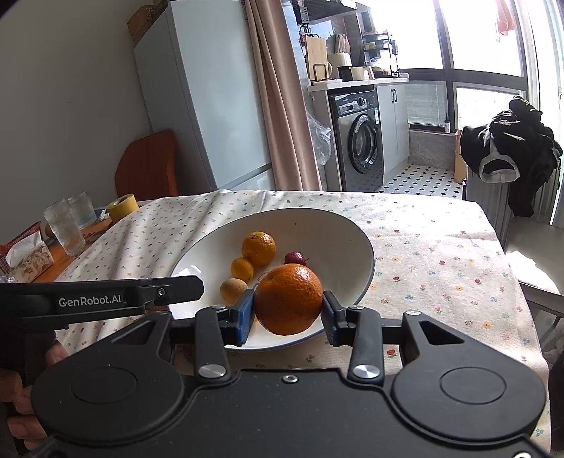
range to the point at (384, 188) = 2.1 m
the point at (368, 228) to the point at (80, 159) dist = 1.4 m
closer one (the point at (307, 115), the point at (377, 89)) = The point at (307, 115)
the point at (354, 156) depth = 1.7 m
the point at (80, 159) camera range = 1.0 m
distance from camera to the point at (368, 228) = 0.3 m
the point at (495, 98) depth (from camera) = 1.6 m
